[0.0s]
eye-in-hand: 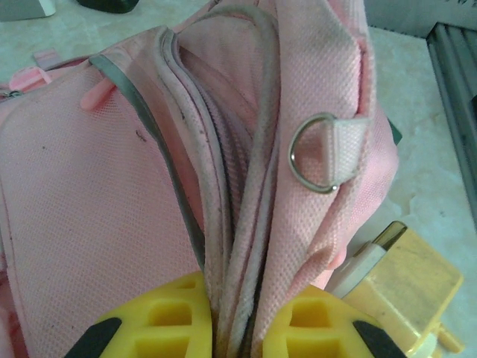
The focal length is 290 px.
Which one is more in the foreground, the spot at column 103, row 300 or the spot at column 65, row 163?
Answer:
spot at column 103, row 300
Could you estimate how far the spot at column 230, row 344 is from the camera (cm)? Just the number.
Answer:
6
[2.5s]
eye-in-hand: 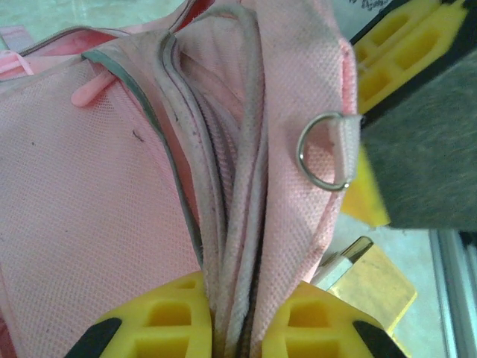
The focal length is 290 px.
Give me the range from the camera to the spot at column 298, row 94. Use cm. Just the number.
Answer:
7
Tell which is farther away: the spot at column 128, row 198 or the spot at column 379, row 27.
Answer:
spot at column 128, row 198
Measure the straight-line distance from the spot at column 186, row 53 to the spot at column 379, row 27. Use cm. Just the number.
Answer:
8
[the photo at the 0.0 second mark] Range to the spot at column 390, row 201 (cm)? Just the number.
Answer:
29
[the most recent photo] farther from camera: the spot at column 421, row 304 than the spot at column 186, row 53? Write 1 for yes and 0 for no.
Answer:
1
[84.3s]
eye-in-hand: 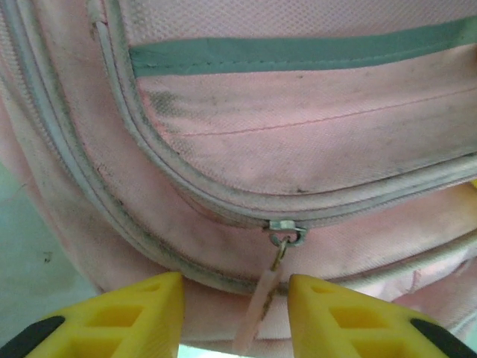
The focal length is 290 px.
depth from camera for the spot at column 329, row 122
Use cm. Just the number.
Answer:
10
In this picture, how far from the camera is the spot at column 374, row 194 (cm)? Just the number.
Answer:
9
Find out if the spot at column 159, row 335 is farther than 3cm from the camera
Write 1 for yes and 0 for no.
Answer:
1
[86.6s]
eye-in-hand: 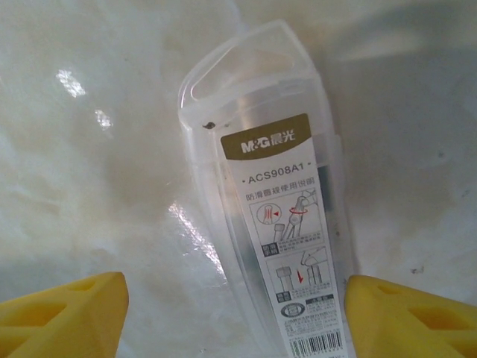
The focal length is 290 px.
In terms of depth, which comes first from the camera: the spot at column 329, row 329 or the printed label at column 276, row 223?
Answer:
printed label at column 276, row 223
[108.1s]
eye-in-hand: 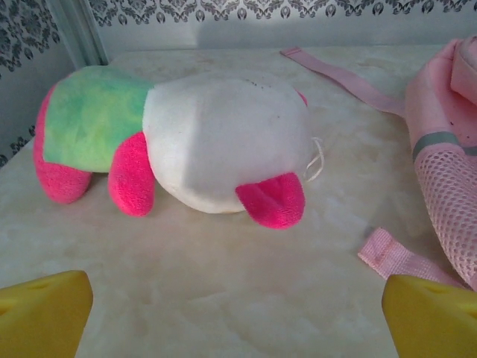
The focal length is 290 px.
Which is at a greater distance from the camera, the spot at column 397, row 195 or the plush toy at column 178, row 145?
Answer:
spot at column 397, row 195
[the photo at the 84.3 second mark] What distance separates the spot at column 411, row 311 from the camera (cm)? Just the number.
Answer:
7
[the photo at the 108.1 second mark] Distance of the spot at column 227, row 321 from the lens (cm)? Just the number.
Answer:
15
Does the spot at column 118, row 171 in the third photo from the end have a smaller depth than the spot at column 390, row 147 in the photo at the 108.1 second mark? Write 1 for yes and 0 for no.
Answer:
1
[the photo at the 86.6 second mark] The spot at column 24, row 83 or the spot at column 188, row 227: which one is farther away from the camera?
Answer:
spot at column 188, row 227
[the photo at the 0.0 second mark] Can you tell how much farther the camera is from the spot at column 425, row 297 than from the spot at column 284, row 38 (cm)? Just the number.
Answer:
13
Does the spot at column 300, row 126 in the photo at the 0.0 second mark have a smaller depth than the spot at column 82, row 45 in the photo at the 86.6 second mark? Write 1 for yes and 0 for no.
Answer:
1
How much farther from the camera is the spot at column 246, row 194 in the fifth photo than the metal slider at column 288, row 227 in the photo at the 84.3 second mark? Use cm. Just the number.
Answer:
7
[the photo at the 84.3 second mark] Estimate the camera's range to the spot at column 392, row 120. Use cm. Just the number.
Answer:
10
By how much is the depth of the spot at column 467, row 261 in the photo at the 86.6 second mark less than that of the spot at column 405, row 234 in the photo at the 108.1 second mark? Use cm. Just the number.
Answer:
6
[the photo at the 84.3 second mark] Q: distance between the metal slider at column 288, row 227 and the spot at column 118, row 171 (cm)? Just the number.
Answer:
5
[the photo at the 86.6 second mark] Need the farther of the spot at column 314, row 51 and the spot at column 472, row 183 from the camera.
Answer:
spot at column 472, row 183
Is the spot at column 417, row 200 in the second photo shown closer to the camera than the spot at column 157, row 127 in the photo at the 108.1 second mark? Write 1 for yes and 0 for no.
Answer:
1
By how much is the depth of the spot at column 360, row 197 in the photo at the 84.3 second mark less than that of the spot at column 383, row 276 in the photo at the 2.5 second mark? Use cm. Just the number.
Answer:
14
